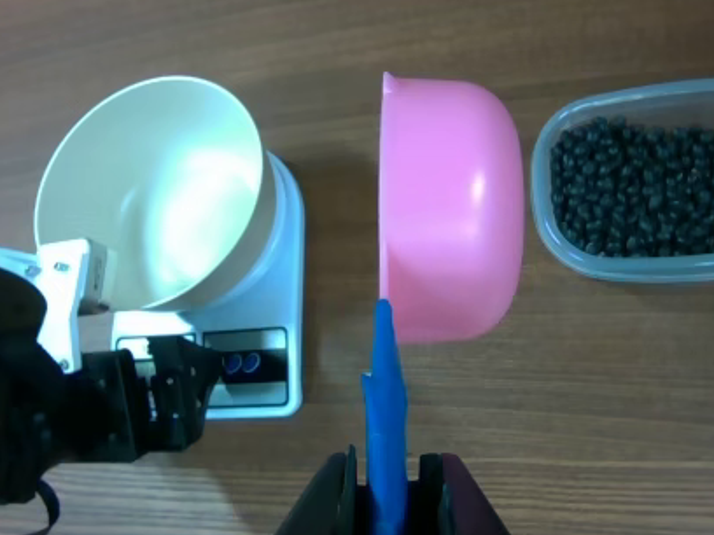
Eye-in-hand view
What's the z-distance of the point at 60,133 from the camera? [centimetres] 57.0 cm
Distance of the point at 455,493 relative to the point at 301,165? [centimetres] 42.2 cm
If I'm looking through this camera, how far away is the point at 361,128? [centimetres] 47.1 cm
